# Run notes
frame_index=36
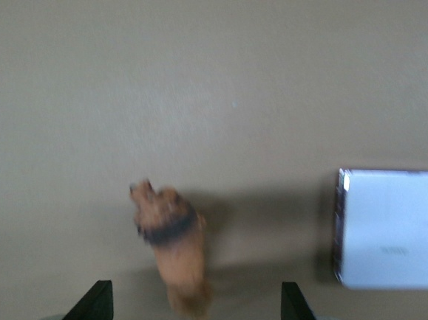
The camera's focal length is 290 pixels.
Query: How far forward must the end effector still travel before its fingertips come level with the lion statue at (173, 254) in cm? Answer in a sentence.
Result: The remaining forward travel before the fingers are even with the lion statue at (173, 254) is 0.5 cm.
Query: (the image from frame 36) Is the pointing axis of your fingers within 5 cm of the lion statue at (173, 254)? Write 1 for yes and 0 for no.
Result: 1
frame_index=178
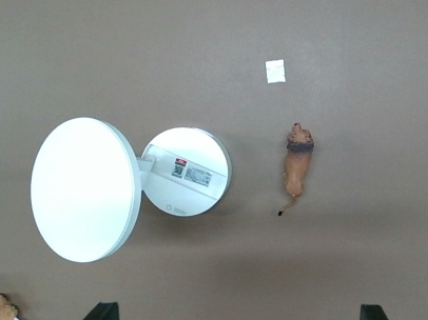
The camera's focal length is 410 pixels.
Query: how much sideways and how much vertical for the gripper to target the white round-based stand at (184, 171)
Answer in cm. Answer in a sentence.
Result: Aligning the claw with the white round-based stand at (184, 171) in the gripper frame takes 9.8 cm left and 1.3 cm up.
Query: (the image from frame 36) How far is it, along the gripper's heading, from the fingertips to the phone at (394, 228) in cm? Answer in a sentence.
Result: Counting only the direction the gripper points, the phone at (394, 228) is ahead of the jaw tips by 4.7 cm.
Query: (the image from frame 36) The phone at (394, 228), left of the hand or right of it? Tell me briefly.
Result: The phone at (394, 228) lies to the gripper's right.
